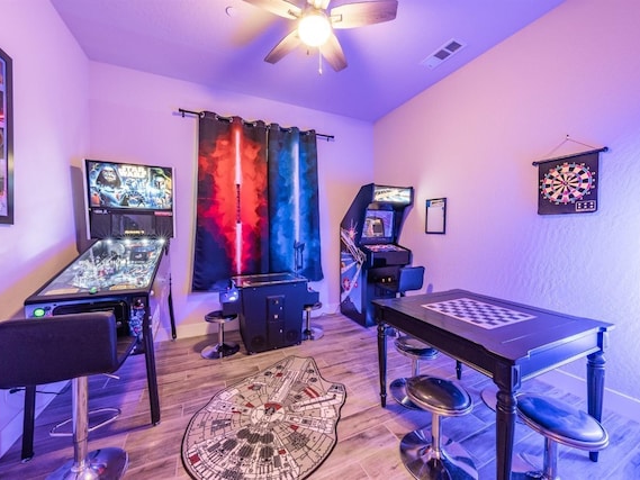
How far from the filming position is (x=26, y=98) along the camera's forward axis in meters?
1.65

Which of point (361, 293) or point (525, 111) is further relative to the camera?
point (361, 293)

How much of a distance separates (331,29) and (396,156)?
2182mm

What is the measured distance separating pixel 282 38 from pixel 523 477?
322cm

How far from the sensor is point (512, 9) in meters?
2.08

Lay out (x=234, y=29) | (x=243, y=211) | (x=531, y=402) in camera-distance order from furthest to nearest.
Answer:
(x=243, y=211) → (x=234, y=29) → (x=531, y=402)

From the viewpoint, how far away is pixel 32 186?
1.70m

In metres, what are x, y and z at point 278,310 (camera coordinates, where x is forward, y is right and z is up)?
(2.71, -0.44, -0.74)

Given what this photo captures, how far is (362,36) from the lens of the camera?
7.55 feet

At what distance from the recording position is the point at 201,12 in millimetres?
2016

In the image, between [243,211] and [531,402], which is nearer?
[531,402]

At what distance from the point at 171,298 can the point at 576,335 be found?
3367 mm

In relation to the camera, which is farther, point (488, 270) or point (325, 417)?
point (488, 270)

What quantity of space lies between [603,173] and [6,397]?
13.5ft

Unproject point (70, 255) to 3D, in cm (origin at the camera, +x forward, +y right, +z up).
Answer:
(225, -221, -14)

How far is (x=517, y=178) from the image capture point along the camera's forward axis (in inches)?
94.1

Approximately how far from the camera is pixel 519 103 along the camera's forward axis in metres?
2.37

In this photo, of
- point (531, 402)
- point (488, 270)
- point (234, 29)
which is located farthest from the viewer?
point (488, 270)

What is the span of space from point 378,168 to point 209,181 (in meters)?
2.51

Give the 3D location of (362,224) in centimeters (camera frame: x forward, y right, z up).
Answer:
(336, 54, 20)

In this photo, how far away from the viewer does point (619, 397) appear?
186 cm

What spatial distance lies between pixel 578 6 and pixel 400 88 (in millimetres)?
1533

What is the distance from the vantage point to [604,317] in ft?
6.29
